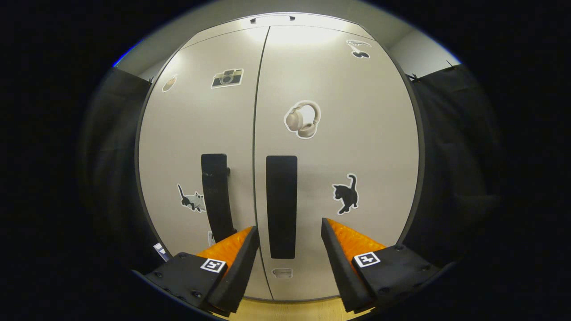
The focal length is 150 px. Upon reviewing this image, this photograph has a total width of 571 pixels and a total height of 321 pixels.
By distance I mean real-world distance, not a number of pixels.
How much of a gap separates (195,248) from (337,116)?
35.1cm

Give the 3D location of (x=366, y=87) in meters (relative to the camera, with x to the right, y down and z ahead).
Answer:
(0.121, -0.131, 0.162)

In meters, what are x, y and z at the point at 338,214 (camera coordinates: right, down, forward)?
(0.070, 0.078, 0.174)

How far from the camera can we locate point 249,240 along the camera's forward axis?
0.114m

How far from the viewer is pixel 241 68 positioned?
166mm

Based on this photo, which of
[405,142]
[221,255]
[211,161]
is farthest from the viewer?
[405,142]

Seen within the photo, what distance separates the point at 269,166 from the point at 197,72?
0.787ft

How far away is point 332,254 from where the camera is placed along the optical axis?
0.088 m

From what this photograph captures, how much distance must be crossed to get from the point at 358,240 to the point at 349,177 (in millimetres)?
97

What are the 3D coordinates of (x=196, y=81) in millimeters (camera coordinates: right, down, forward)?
(-153, -159, 168)

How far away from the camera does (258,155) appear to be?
172 mm

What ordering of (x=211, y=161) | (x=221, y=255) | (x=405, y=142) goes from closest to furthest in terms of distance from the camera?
(x=221, y=255)
(x=211, y=161)
(x=405, y=142)

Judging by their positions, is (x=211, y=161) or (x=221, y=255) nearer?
(x=221, y=255)

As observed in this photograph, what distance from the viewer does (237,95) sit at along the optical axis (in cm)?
16.9

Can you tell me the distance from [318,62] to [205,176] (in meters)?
0.237

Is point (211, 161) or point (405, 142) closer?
point (211, 161)

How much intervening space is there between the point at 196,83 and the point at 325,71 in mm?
209

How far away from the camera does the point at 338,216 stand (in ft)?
0.572

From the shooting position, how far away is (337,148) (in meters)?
0.169

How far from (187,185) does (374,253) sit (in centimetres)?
23.9

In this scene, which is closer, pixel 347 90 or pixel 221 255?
pixel 221 255

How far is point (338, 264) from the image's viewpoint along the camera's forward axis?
0.069 m

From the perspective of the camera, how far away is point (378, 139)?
0.166m
